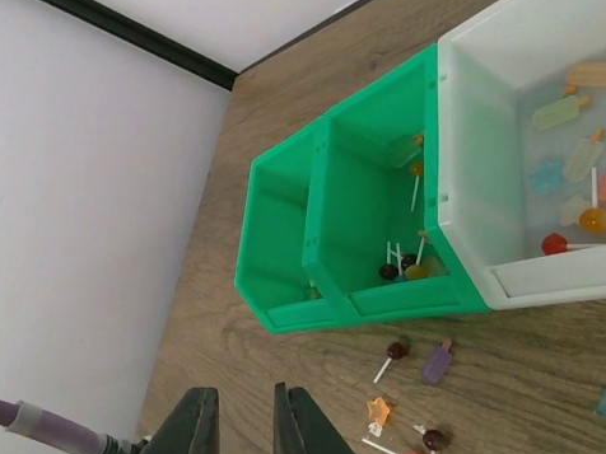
In the pointing direction, the distance still to close between the jaws and the white bin at (572,10) is 0.256 m.
In the wrist camera frame, the gripper points at the white bin at (572,10) by going up.
To line up with the white bin at (572,10), the gripper must shift right.
